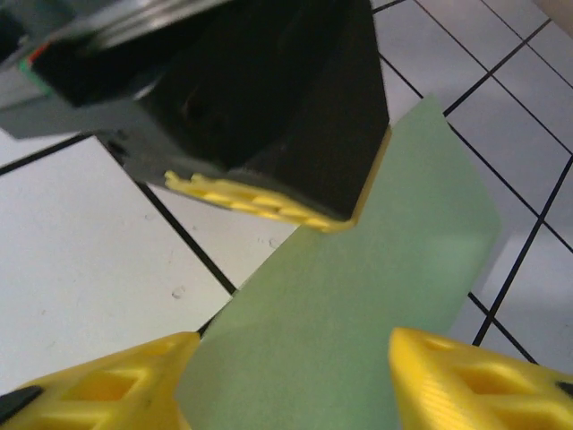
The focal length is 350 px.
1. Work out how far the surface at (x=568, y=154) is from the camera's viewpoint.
Looks like 29.6 centimetres.
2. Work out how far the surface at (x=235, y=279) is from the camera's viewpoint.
Looks like 15.3 centimetres.
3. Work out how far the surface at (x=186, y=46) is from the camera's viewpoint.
Looks like 5.2 centimetres.
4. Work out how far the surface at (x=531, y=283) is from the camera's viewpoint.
Looks like 21.6 centimetres.
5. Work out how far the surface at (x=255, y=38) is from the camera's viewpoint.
Looks like 6.1 centimetres.
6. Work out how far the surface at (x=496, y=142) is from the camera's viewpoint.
Looks like 26.6 centimetres.
